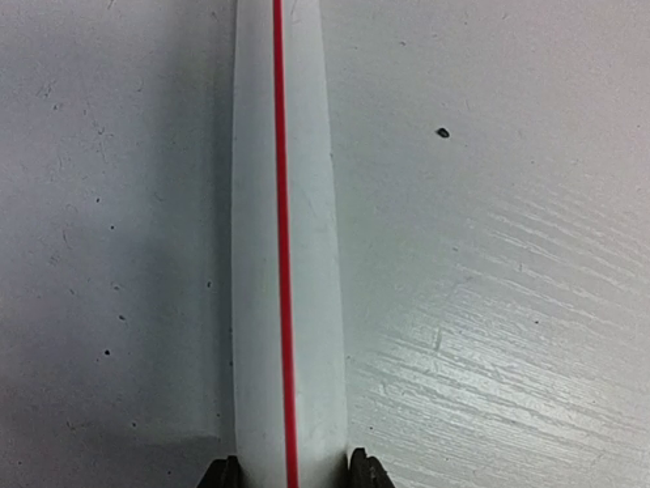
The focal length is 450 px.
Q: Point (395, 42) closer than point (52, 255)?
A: No
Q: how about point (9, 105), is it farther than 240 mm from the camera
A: No
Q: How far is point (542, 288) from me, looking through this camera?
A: Point (542, 288) sits about 116 mm away.
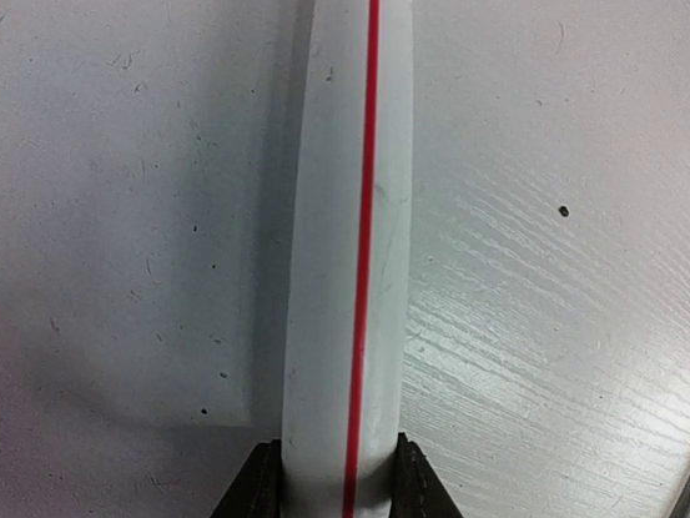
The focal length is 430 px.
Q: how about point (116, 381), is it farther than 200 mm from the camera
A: No
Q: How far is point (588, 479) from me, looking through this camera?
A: Point (588, 479) sits about 114 mm away.
